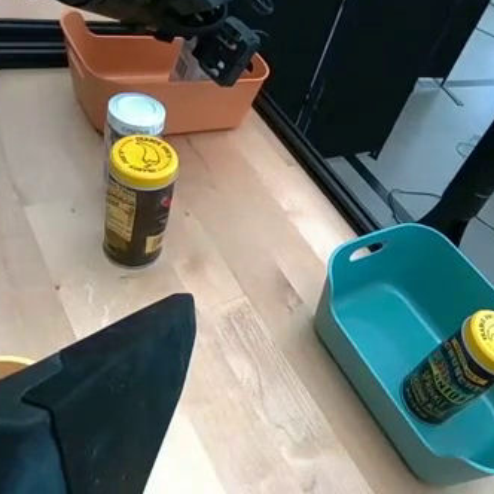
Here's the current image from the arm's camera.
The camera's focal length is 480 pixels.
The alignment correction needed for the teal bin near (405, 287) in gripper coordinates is 80 mm right and 170 mm down.
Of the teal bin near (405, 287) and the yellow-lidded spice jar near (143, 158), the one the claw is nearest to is the yellow-lidded spice jar.
